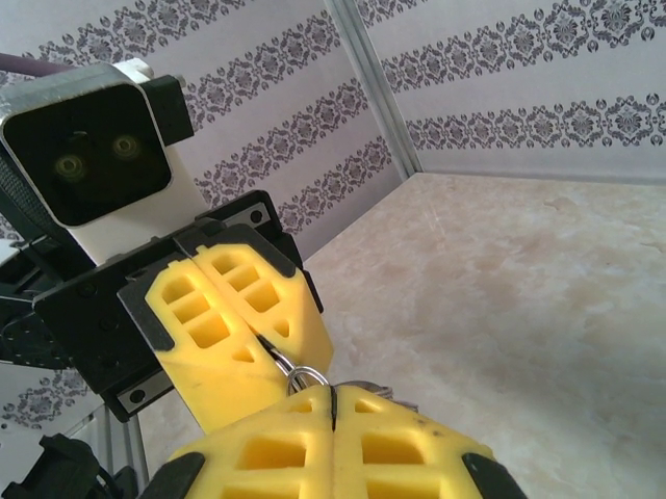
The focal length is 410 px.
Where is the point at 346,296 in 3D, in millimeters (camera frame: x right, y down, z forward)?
(20, 67, 641)

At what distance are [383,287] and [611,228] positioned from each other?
11.86 inches

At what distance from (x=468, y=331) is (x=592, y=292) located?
134mm

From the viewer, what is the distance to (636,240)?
459mm

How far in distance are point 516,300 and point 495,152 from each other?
1.214 feet

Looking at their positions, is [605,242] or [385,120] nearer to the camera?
[605,242]

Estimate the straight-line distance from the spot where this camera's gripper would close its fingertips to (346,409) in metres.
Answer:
0.016

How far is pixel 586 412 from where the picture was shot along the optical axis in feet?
1.105

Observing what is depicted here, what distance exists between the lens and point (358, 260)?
0.714 meters

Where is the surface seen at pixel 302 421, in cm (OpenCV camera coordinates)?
(-0.6, 3.0, 7.4)

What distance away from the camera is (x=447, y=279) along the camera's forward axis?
0.559 meters

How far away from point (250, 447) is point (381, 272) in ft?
1.928

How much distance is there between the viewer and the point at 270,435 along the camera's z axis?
7.1 centimetres

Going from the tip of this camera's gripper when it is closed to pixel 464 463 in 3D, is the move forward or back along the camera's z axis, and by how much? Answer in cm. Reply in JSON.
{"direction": "back", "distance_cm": 3.3}

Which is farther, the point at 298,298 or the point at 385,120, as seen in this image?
the point at 385,120

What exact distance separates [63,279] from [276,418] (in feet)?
0.683

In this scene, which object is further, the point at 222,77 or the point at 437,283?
the point at 222,77

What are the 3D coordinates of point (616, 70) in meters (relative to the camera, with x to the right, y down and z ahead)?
(0.356, -0.231, 0.508)

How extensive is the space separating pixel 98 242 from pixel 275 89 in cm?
68.3

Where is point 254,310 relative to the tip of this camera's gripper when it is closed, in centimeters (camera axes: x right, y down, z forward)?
(-2.4, -1.8, 3.1)

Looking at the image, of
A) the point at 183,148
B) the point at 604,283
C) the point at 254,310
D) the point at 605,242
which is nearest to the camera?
the point at 254,310

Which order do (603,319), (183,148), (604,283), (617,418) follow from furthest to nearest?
(183,148)
(604,283)
(603,319)
(617,418)

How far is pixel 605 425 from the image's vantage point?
12.72 inches

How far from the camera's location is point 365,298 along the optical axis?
0.612m

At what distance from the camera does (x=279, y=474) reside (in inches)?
2.31

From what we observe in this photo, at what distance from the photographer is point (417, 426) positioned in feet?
0.234

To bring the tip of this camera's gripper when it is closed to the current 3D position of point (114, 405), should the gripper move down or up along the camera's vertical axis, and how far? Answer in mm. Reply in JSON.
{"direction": "down", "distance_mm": 27}
